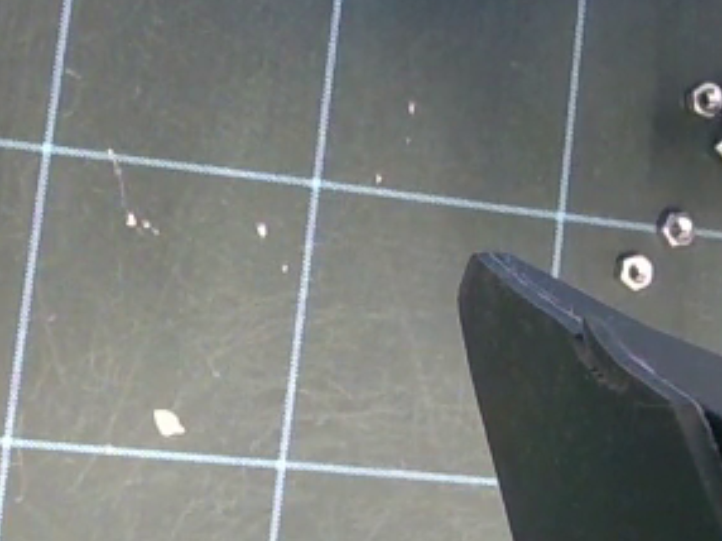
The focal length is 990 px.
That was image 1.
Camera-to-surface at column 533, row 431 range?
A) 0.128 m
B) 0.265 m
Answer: A
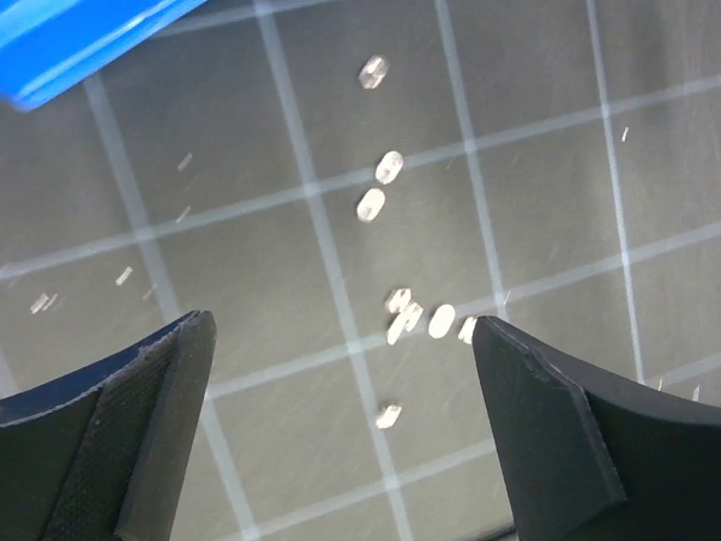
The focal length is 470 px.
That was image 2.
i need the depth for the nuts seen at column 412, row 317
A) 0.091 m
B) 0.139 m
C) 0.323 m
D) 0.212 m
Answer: C
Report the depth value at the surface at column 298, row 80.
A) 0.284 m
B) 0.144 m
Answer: A
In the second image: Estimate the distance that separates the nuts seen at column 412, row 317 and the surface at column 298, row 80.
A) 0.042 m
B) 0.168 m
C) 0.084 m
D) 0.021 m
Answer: B
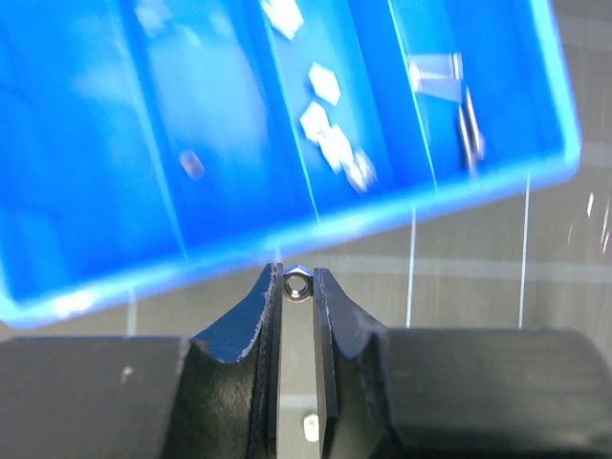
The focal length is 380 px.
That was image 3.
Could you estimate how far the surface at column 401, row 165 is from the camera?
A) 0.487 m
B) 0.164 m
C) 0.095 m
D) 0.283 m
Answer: D
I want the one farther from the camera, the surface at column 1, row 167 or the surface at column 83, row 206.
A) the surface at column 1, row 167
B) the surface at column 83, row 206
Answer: B
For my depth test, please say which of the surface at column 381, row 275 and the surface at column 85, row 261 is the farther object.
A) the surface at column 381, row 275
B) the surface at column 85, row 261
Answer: A
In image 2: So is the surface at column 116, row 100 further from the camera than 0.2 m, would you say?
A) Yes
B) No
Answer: A
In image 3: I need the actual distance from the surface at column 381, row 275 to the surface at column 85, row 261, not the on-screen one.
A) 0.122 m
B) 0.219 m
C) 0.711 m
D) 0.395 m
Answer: B
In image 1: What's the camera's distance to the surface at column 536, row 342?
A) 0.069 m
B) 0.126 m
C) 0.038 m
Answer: B
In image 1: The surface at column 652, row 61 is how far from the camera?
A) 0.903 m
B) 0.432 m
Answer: B
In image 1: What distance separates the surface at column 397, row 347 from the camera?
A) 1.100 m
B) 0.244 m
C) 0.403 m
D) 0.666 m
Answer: C
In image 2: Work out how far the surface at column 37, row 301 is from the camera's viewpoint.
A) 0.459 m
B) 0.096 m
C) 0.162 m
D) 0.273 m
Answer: D
